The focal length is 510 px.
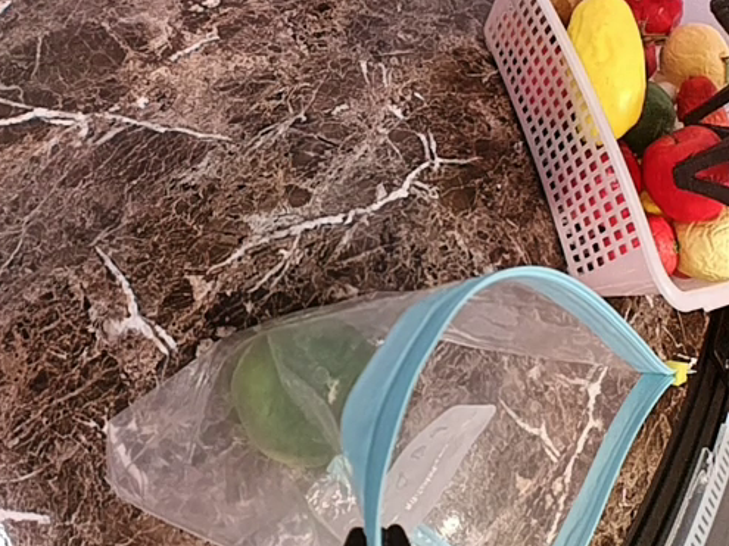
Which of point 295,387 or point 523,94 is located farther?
point 523,94

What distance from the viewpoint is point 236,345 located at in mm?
261

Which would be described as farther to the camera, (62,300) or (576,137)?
(576,137)

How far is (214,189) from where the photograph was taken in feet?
0.940

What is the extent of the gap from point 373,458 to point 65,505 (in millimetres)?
206

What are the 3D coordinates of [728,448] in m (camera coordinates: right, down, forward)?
(0.400, 0.191, 0.432)

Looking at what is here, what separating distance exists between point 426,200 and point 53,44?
280 mm

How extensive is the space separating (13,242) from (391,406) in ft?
0.795

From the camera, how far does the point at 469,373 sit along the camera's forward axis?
0.320 meters

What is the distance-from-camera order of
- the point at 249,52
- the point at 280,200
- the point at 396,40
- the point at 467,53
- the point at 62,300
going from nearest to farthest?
1. the point at 62,300
2. the point at 280,200
3. the point at 249,52
4. the point at 396,40
5. the point at 467,53

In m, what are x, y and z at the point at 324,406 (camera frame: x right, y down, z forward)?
(-0.017, 0.056, 0.207)

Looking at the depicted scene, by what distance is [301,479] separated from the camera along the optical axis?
0.250 meters

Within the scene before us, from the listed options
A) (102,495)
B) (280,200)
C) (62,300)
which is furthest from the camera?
(280,200)

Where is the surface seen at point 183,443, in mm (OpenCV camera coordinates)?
(-92, 86, 236)

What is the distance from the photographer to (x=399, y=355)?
0.093m

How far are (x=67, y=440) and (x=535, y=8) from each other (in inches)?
17.01

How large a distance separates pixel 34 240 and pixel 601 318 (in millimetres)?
266

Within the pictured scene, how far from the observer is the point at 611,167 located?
12.18 inches

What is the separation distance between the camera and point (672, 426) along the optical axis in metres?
0.398

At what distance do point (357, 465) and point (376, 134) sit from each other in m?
0.296

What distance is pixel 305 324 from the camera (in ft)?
0.815

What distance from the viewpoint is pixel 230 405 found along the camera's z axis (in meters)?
0.251

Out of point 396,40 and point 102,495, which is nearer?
point 102,495
